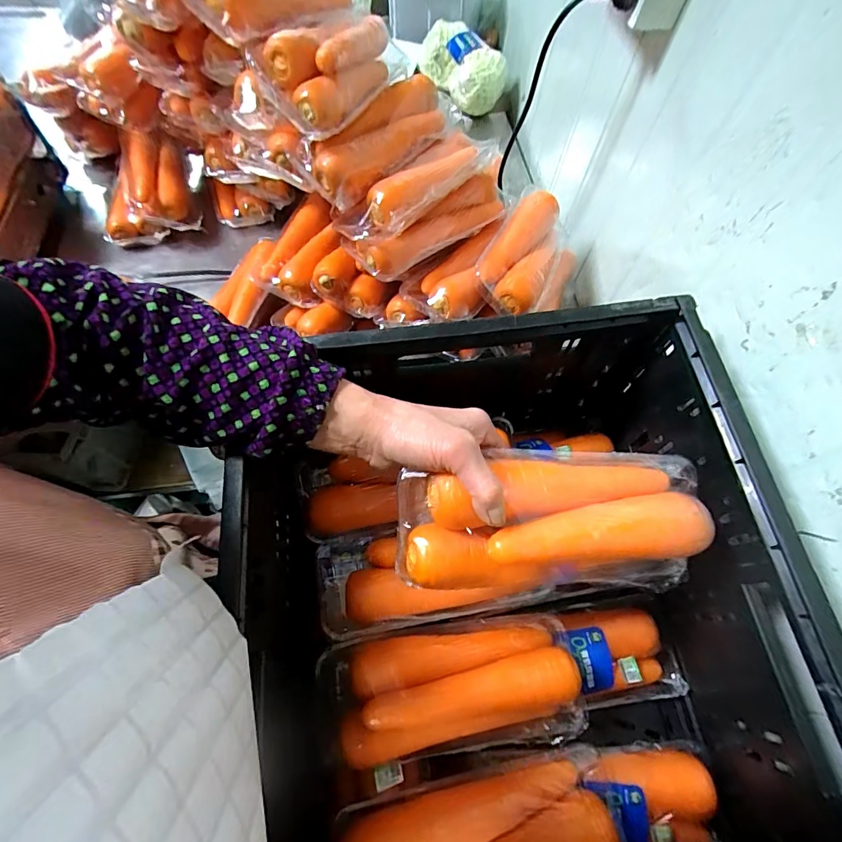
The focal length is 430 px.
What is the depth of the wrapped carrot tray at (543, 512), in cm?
31.5
